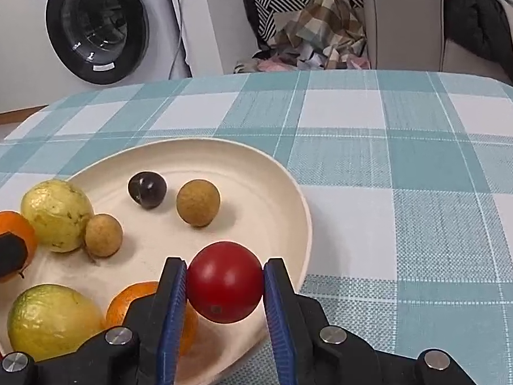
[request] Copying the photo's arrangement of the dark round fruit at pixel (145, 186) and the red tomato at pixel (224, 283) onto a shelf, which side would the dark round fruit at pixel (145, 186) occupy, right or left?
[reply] left
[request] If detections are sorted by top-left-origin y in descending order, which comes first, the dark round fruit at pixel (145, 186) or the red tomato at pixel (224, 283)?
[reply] the red tomato
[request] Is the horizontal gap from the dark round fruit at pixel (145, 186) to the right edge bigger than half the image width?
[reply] yes
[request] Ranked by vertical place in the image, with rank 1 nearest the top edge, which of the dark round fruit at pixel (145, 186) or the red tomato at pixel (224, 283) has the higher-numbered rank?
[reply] the red tomato
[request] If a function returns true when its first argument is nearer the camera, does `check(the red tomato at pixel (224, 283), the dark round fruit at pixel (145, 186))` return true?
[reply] yes
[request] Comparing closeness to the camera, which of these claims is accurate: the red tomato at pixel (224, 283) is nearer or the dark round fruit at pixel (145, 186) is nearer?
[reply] the red tomato is nearer
